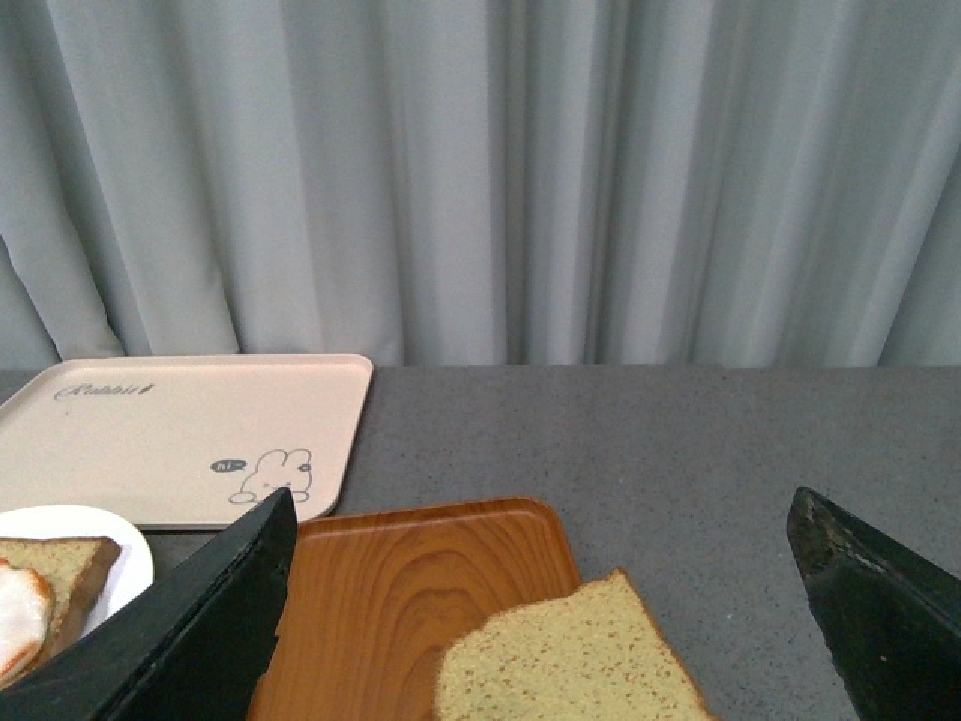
- end effector to the wood-grain tray at (388, 586) axial: 22.0 cm
- the wood-grain tray at (388, 586) left or right of hand: left
